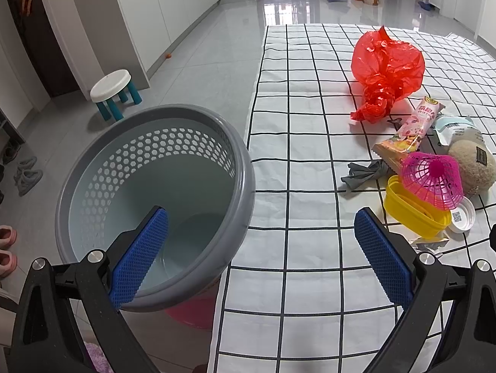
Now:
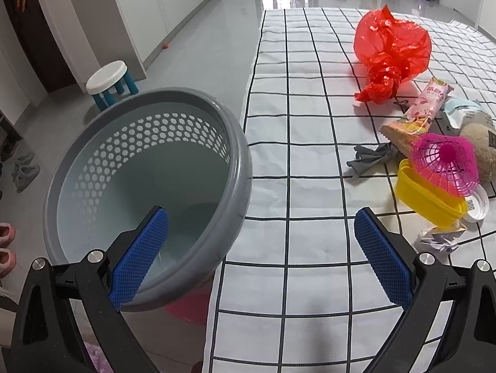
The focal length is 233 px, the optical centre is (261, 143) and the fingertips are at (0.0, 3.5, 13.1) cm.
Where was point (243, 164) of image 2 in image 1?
[247, 179]
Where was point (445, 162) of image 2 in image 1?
[434, 177]
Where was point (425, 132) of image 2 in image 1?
[414, 151]
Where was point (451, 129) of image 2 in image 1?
[441, 145]
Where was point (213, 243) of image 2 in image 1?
[220, 249]
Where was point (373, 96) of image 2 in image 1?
[367, 116]
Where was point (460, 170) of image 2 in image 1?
[448, 184]
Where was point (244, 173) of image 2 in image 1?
[248, 187]
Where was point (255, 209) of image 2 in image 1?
[257, 220]
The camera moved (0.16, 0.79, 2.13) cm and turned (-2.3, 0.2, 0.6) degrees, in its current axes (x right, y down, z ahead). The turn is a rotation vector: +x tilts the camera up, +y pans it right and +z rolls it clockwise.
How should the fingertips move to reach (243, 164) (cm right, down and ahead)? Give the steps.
Same point in image 1: (247, 179)
Lens distortion: small
With the camera's turn undone = (247, 179) rotated by (2.3, -0.2, -0.6) degrees = (247, 170)
Shift in y = 170 - 164 = 6 px, too small to triangulate
Depth by eye: about 19.7 cm
Right of the camera = (x - centre x) * depth / focal length = (243 - 261) * 19.7 / 233 = -1.5 cm
Down from the camera = (y - centre y) * depth / focal length = (164 - 143) * 19.7 / 233 = 1.8 cm
Offset = (right, down, depth) - fingertips = (-1.5, 1.8, 19.7) - (0.0, 3.5, 13.1) = (-1.5, -1.7, 6.6) cm
Between the fingers? no
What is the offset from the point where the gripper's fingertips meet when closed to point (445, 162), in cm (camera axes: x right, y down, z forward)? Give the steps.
Same point in image 1: (434, 177)
Lens distortion: too large to triangulate
Depth by eye: about 18.5 cm
Right of the camera: about 19.0 cm
Down from the camera: about 2.0 cm
Offset = (right, down, depth) - fingertips = (19.0, 2.0, 18.5) - (0.0, 3.5, 13.1) = (19.0, -1.5, 5.4) cm
Between the fingers? no
